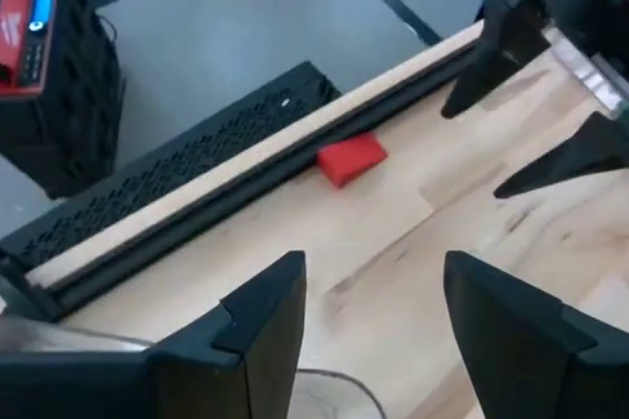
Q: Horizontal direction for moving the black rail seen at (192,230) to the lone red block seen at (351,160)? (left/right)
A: right
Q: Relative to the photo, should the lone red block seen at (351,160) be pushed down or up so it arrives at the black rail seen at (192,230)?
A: down
